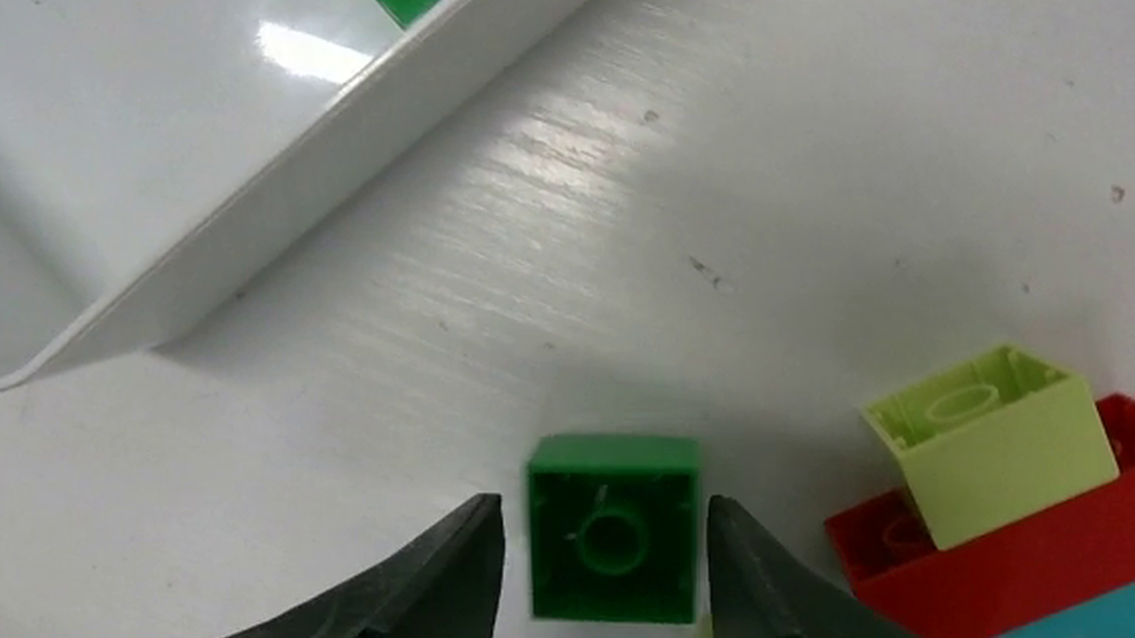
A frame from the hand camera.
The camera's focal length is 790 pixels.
If a divider is placed between the green square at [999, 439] and the small green lego at [608, 496], on which side of it in the image does the green square end up, left or right?
right

If the picture were mirrored horizontally, on which side of the small green lego at [608, 496] would the green square show up, right or left?
left

To centre the white tray at [184, 99] in a zoomed-in view, which direction should the view window pan, right or left?
left

